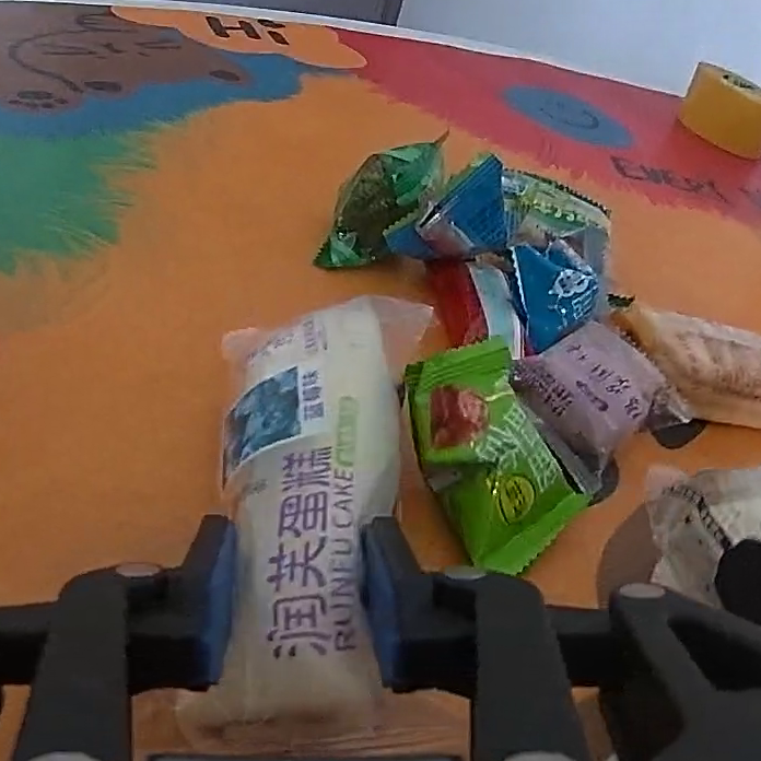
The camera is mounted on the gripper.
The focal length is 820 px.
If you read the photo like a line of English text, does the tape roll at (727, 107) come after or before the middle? After.
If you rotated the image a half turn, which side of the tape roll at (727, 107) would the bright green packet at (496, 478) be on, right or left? Right.
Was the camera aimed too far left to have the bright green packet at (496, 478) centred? Yes.
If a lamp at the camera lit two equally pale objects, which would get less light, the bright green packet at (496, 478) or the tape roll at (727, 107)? The tape roll.
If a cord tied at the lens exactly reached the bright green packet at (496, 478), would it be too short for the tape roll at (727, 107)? Yes.
